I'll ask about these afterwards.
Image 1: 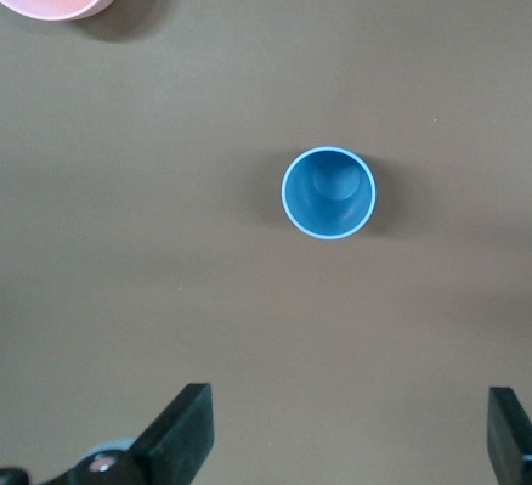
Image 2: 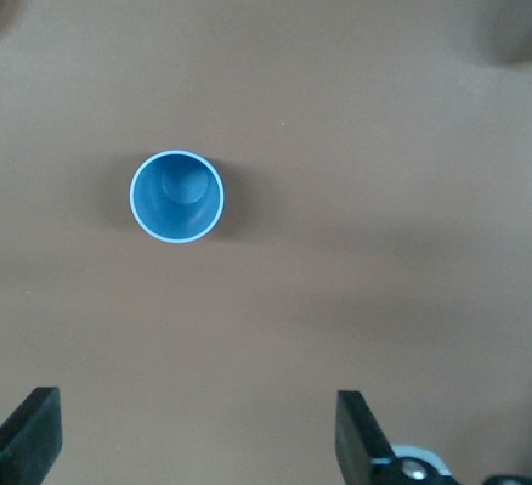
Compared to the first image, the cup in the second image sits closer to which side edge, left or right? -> left
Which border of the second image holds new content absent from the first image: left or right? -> right
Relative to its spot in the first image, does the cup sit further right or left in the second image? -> left
